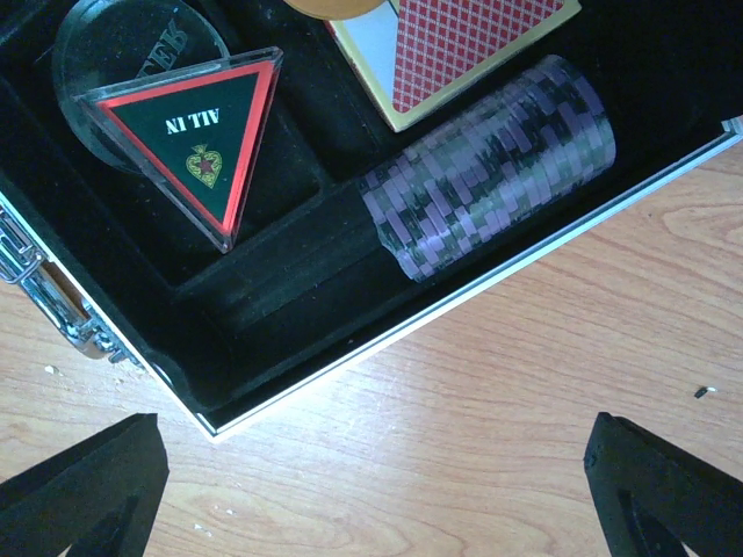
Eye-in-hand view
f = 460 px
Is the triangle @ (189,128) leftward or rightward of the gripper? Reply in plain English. To grasp the triangle @ (189,128), the jaws have to slide left.
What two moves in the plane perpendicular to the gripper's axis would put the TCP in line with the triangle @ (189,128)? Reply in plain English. To center the triangle @ (189,128) on the tool axis, the gripper moves 2.5 inches to the left and 2.0 inches up.
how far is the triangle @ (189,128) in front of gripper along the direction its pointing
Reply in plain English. Depth-wise, along the approach, the triangle @ (189,128) lies in front of the fingers by 3.4 inches.
